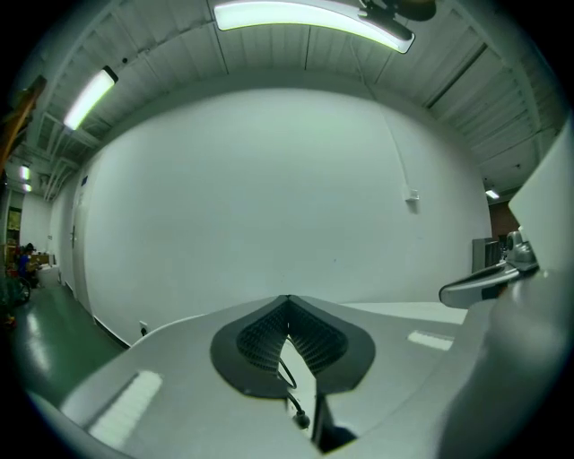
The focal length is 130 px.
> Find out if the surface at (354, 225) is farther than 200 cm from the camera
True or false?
False
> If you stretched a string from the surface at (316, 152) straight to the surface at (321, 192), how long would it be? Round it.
23 cm
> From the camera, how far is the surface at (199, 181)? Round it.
64 cm
